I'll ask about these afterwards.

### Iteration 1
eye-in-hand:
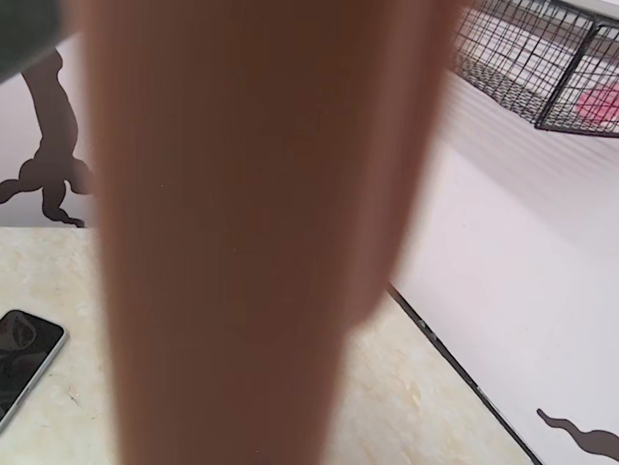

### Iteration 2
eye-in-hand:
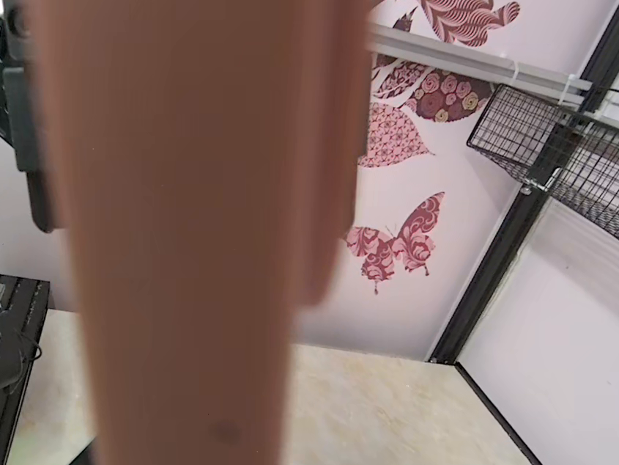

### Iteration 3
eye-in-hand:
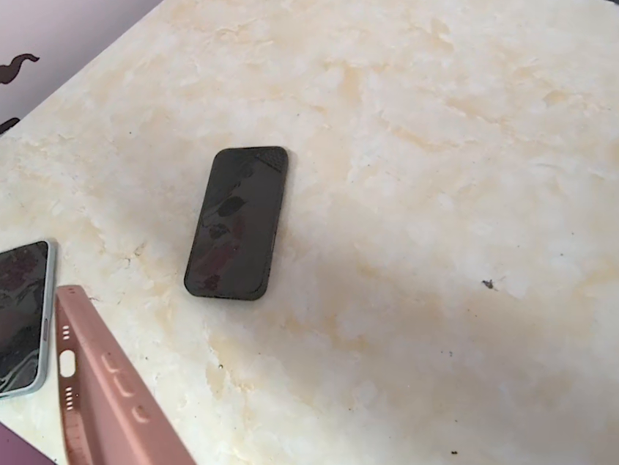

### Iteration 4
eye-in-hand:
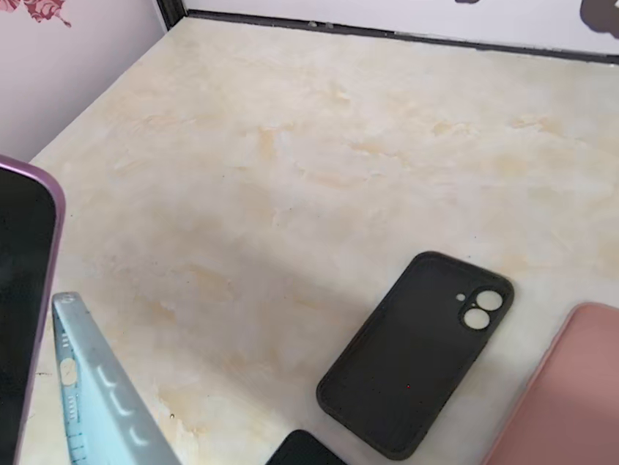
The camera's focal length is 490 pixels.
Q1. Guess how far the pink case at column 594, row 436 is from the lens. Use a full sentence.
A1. The z-distance from the camera to the pink case at column 594, row 436 is 12.7 in.

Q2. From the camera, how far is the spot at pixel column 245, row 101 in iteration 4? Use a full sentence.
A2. Looking through the camera, the spot at pixel column 245, row 101 in iteration 4 is about 24.2 in away.

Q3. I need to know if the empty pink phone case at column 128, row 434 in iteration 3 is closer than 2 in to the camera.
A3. no

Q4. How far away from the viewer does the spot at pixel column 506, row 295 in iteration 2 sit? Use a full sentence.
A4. The distance between the lens and the spot at pixel column 506, row 295 in iteration 2 is 36.6 in.

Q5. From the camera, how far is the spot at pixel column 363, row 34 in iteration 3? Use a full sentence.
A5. The estimated depth of the spot at pixel column 363, row 34 in iteration 3 from the camera is 22.3 in.

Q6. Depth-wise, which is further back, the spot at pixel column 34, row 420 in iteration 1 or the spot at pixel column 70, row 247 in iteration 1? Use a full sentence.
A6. Checking the spot at pixel column 34, row 420 in iteration 1 against the spot at pixel column 70, row 247 in iteration 1, the farther from the camera turns out to be the spot at pixel column 70, row 247 in iteration 1.

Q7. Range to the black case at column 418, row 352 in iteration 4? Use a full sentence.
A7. The black case at column 418, row 352 in iteration 4 appears at a camera distance of 14.6 in.

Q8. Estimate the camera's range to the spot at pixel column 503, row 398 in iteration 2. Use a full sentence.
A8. The z-distance from the camera to the spot at pixel column 503, row 398 in iteration 2 is 34.8 in.

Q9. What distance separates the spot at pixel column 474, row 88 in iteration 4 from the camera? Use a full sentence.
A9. From where the picture was taken, the spot at pixel column 474, row 88 in iteration 4 is about 21.6 in away.

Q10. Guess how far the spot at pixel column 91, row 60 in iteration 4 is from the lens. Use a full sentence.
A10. The spot at pixel column 91, row 60 in iteration 4 has a depth from the camera of 29.4 in.

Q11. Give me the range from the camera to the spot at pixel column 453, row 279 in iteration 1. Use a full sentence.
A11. The image puts the spot at pixel column 453, row 279 in iteration 1 at a depth of 31.5 in.

